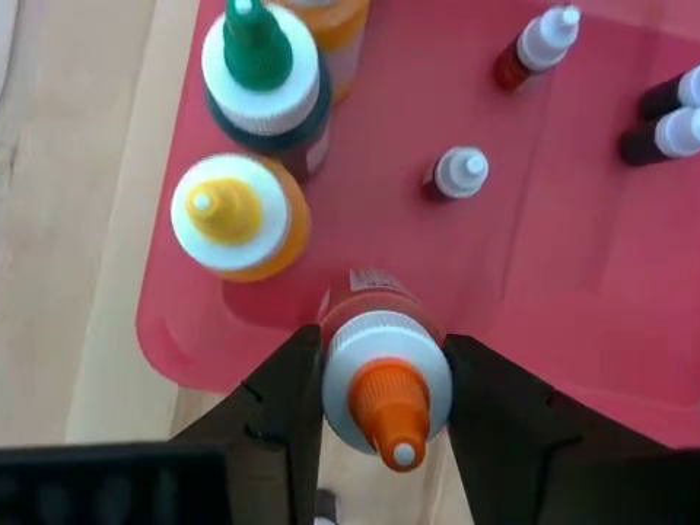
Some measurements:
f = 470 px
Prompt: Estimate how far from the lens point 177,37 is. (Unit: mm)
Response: Looks like 200 millimeters.

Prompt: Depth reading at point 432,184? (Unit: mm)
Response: Close to 194 millimeters.

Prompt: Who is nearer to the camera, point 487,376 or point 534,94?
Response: point 487,376

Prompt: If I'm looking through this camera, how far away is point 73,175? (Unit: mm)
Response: 200 millimeters from the camera.

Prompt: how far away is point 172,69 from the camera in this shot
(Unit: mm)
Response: Maybe 201 millimeters.

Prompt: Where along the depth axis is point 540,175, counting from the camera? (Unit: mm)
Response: Close to 211 millimeters.

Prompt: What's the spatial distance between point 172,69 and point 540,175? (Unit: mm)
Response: About 167 millimeters apart.

